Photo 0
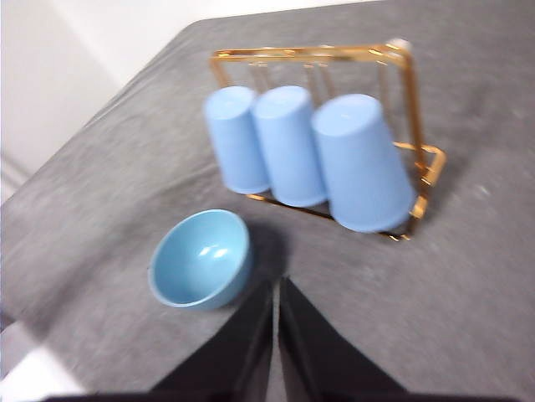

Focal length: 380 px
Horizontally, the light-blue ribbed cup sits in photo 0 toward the right.
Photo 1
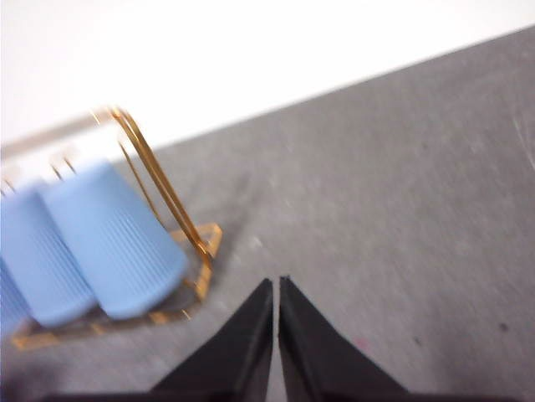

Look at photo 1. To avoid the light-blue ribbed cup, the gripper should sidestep right.
